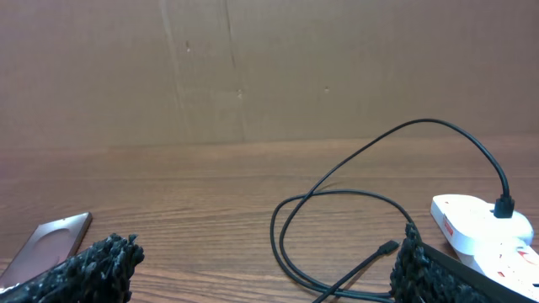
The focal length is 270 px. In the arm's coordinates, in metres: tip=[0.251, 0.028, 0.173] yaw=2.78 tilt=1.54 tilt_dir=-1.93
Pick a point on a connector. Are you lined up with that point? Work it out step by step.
Connector: pixel (504, 206)
Going straight down, the gripper lands: below the image
Error right in the image ≈ 0.217 m
Error up in the image ≈ 0.143 m
Image right, in the arm's axes = (cos(yaw), sin(yaw)) = (cos(2.78), sin(2.78)) = (-0.935, 0.354)
Image up, in the arm's axes = (-sin(yaw), cos(yaw)) = (-0.354, -0.935)
Move = error right · image right + error up · image up = 0.217 · (-0.935, 0.354) + 0.143 · (-0.354, -0.935) = (-0.254, -0.057) m
New position = tip + move = (0.251, 0.028) + (-0.254, -0.057) = (-0.003, -0.029) m
Distance to move = √((-0.254)² + (-0.057)²) = 0.260 m
Lined up (within 0.02 m)? 0.260 ≥ 0.02, so no
